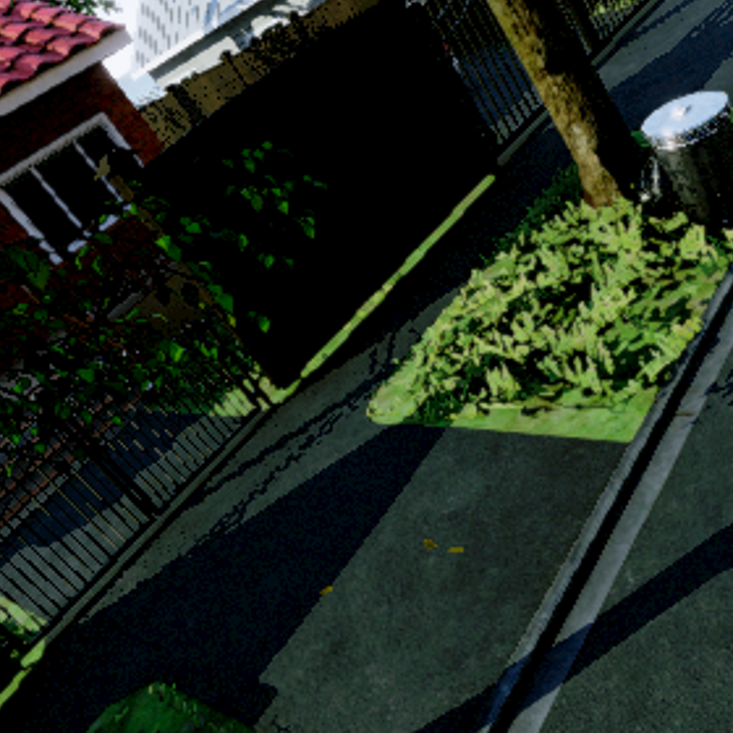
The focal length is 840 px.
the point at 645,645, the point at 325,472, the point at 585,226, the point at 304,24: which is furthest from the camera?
the point at 304,24

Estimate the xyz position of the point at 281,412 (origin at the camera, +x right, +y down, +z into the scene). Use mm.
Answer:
(-736, 393, 8060)

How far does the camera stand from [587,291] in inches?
259

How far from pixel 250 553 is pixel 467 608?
7.06 ft

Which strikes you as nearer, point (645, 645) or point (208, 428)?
point (645, 645)

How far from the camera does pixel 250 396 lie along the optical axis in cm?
812

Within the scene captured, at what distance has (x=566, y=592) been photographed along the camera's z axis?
4.34 m

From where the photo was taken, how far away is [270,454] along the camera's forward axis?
24.5ft

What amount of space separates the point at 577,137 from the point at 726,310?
250 centimetres

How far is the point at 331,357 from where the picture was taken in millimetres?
8436

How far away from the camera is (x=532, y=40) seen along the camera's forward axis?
680 cm

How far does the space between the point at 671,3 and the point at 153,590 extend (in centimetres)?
1093

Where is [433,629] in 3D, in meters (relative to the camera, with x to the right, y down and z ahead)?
(0.40, 1.42, 4.71)

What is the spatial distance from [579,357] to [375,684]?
103 inches

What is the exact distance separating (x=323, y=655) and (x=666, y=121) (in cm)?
438

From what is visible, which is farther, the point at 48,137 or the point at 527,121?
the point at 48,137

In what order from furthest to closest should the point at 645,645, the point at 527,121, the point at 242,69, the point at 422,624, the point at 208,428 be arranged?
the point at 242,69, the point at 527,121, the point at 208,428, the point at 422,624, the point at 645,645

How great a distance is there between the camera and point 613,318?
6.08 metres

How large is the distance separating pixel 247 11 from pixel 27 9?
11.7 m

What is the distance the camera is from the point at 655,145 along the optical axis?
19.6 ft

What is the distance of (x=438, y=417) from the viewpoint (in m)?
6.36

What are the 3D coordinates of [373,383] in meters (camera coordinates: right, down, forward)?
(0.10, 0.12, 7.40)

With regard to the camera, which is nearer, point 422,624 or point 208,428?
point 422,624
